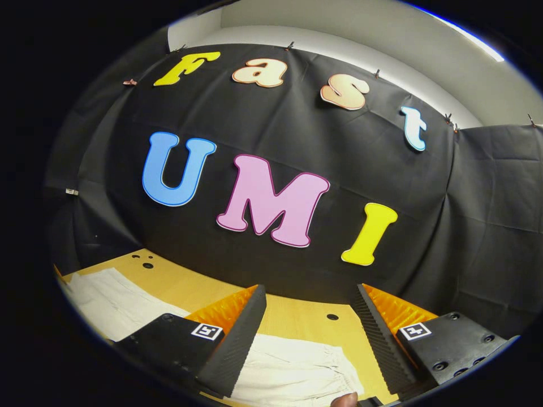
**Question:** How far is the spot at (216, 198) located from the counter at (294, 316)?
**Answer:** 57.7 centimeters

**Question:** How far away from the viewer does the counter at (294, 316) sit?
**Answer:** 55.2 centimeters

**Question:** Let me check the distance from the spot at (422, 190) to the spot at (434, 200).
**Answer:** 11.3 centimeters

